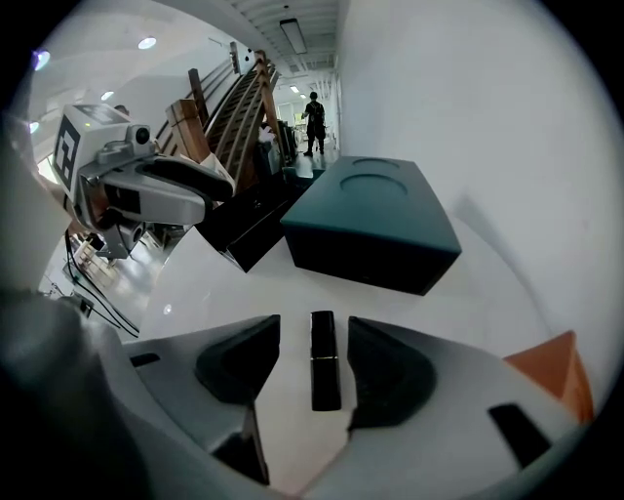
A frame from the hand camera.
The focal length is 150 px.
- Measure how far the surface at column 262, row 152 and the dark teal rectangular box at column 375, row 220 are from each other. (in inches)
- About 96.2 in apart.
- Estimate depth: the surface at column 181, row 321. (in inches)
- Its depth is about 5.4 in.
- Which sits closer to the camera, the long black open box at column 250, row 220 or the slim black rectangular makeup stick at column 326, row 359, in this frame?
- Looks like the slim black rectangular makeup stick.
- Depth check: which is nearer the camera, the dark teal rectangular box at column 375, row 220 or the surface at column 262, row 152?
- That would be the dark teal rectangular box at column 375, row 220.
- Camera-to-surface at column 253, row 277 range in inches?
- It's 6.8 in away.
- What's the distance to the surface at column 297, row 130 from the camera position in inches?
- That's 123.7 in.
